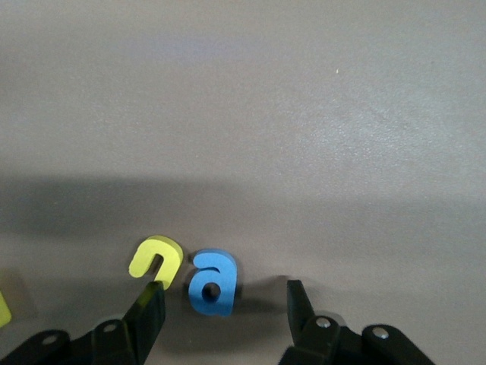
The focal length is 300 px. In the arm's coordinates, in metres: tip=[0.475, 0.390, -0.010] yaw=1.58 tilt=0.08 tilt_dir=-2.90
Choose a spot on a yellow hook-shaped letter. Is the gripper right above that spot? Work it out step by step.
Yellow hook-shaped letter: pixel (156, 245)
Where the gripper would land: (225, 290)
Error right in the image ≈ -0.034 m
Error up in the image ≈ 0.029 m
Image right, in the arm's axes = (cos(yaw), sin(yaw)) = (cos(1.58), sin(1.58)) = (-0.009, 1.000)
Image up, in the arm's axes = (-sin(yaw), cos(yaw)) = (-1.000, -0.009)
Move = error right * image right + error up * image up = -0.034 * (-0.009, 1.000) + 0.029 * (-1.000, -0.009) = (-0.029, -0.034) m
Target = tip + move = (0.475, 0.390) + (-0.029, -0.034) = (0.446, 0.356) m
Length of the move = sqrt((-0.029)^2 + (-0.034)^2) = 0.045 m
Lined up (within 0.02 m)? 0.045 >= 0.02, so no
